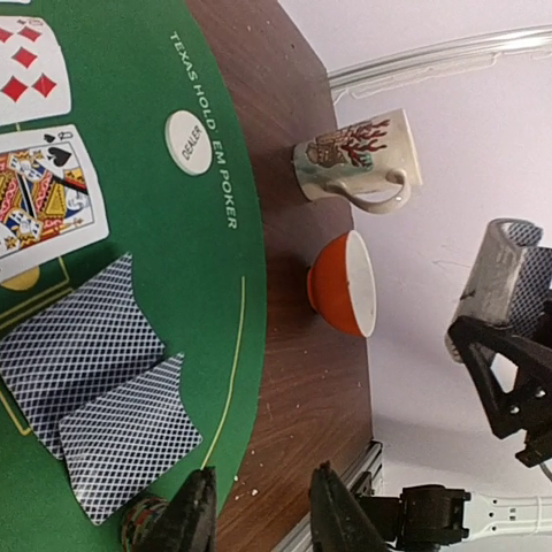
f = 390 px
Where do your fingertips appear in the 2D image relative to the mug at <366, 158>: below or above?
In the 2D image, the fingertips are below the mug at <366, 158>.

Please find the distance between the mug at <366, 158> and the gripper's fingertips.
Around 37 cm to the mug at <366, 158>.

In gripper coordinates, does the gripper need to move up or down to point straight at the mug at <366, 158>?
Go up.

